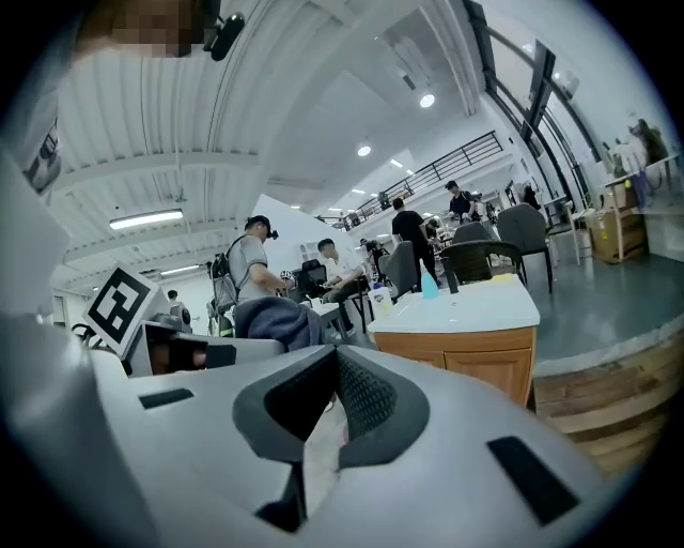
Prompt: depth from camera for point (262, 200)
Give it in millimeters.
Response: It's 3974 millimeters away.

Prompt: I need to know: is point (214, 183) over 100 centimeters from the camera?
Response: Yes

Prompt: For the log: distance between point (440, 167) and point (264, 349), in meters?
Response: About 6.683 meters apart.

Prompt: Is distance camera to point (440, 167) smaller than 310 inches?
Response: Yes

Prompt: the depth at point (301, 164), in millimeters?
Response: Close to 4635 millimeters.

